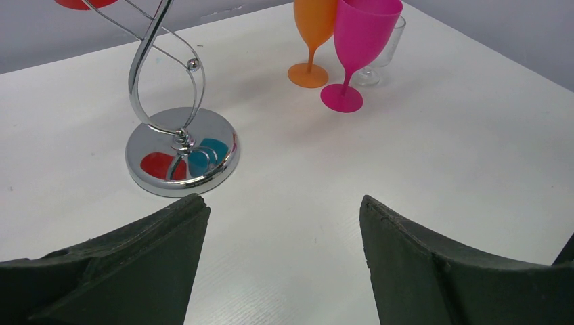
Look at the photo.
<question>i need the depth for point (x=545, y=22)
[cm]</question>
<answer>Approx. 59.9 cm</answer>
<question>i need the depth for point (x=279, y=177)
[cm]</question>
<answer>Approx. 39.6 cm</answer>
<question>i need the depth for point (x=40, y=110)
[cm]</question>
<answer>Approx. 42.3 cm</answer>
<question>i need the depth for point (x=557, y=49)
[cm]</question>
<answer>Approx. 60.3 cm</answer>
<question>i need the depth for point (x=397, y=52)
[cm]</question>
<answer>Approx. 62.1 cm</answer>
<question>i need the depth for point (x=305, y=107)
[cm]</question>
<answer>Approx. 48.5 cm</answer>
